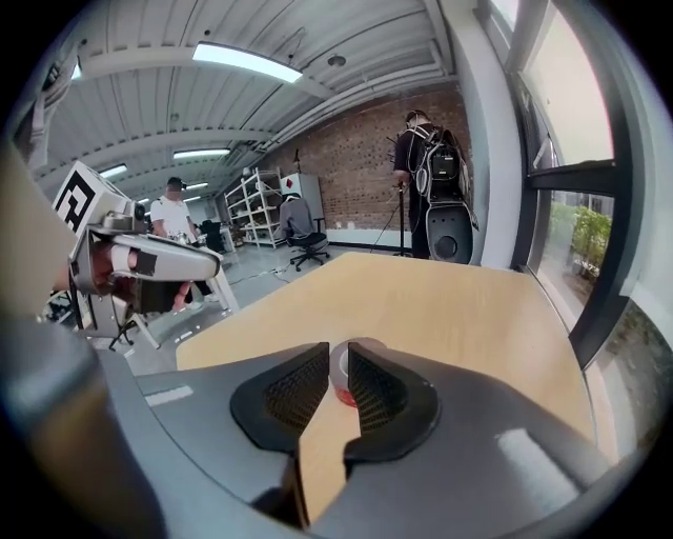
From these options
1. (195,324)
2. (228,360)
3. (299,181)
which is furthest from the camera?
(299,181)

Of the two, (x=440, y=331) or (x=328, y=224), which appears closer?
(x=440, y=331)

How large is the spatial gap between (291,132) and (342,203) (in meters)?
1.861

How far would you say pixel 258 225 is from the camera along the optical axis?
415.9cm

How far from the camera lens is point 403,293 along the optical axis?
0.327m

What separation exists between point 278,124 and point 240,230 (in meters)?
3.681

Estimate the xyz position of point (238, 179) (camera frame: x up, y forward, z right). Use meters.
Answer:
(3.087, 4.688, -3.574)

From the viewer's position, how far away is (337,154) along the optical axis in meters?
2.553

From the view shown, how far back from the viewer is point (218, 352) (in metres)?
0.231

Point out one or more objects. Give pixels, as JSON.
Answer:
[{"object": "roll", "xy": [340, 372]}]

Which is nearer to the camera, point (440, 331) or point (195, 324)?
point (440, 331)

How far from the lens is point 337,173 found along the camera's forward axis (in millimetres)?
2724

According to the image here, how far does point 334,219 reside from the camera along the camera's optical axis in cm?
319.2

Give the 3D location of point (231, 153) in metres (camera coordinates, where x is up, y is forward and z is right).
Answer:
(3.063, 3.278, -2.891)

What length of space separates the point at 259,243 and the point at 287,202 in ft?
9.847

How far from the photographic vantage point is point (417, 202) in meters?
0.985

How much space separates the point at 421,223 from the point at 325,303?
998 millimetres

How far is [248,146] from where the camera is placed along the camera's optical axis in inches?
126.62
